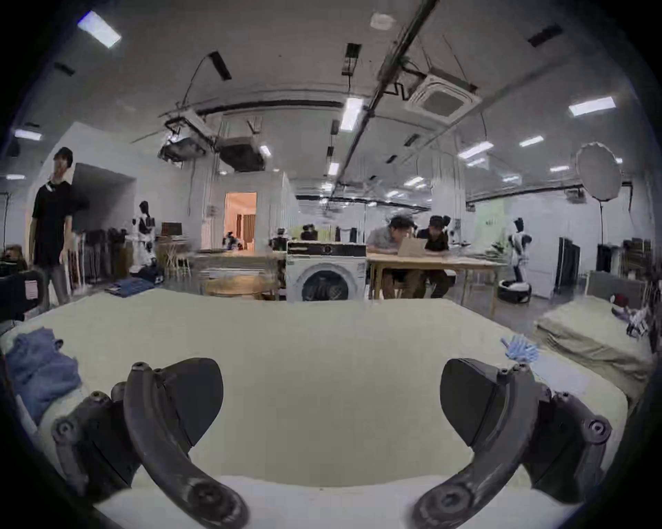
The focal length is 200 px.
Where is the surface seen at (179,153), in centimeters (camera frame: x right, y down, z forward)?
(-434.4, -319.2, 392.7)

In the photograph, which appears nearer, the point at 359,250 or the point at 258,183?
the point at 359,250

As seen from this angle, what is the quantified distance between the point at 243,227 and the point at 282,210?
146.4 centimetres

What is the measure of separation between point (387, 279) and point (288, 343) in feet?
5.204

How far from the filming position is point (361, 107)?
2.959 meters

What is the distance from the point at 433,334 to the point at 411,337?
91 mm

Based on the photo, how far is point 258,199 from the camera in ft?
19.132

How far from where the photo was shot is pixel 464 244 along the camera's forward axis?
3.684 metres

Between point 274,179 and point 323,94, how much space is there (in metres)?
3.136

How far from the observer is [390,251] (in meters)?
2.029

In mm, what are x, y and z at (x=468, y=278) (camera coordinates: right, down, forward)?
(1859, 192, 2238)

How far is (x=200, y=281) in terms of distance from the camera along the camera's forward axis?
1.582m

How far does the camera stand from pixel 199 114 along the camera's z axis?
2.862 meters

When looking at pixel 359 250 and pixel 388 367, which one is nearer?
pixel 388 367

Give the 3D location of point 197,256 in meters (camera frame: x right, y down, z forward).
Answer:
(-1.068, -0.069, 1.341)

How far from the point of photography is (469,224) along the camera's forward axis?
5.668 meters

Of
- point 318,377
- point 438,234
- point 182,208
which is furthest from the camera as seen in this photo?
point 182,208

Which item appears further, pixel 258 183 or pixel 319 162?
pixel 319 162

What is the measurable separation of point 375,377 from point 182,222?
6578 millimetres

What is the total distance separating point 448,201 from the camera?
221.31 inches

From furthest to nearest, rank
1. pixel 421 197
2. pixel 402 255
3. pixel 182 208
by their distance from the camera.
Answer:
pixel 421 197 > pixel 182 208 > pixel 402 255

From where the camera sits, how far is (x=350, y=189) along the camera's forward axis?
819.3 cm

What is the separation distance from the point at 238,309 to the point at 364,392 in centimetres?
62.4
